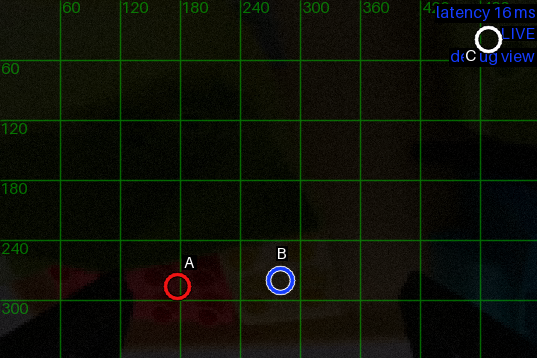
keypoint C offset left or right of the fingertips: 4.7cm to the right
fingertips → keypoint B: 1.1cm
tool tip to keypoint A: 3.6cm
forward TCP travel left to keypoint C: 0.5cm
